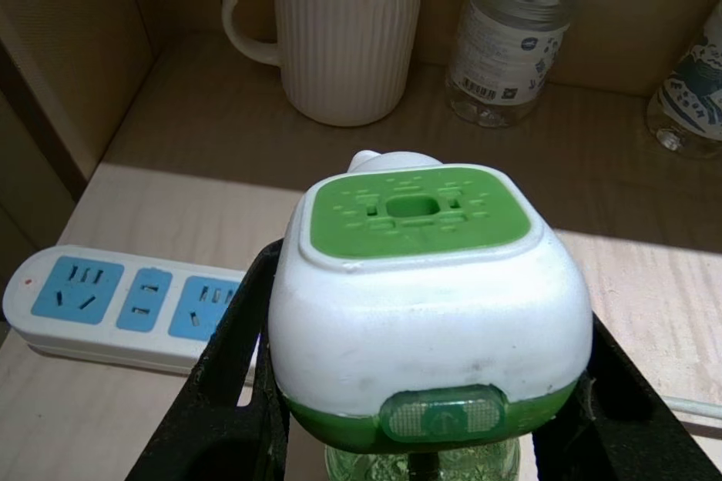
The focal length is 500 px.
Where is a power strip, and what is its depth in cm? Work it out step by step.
Position in the image: (117, 308)
Opposite edges: (111, 364), (127, 254)
Size in the image = √((127 − 111)² + (364 − 254)²) = 111 px
True size ≈ 6.2 cm
Distance = focal length × true size / size in the image = 500 × 6.2 / 111 = 27.9 cm
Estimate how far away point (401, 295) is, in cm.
6.7
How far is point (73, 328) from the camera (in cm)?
25.8
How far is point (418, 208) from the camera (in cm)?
8.5
